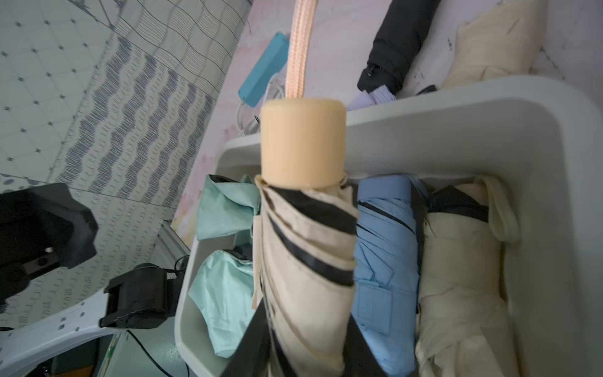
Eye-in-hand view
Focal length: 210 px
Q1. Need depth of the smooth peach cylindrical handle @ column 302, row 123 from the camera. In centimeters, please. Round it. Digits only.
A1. 5

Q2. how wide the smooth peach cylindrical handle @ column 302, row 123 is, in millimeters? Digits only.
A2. 24

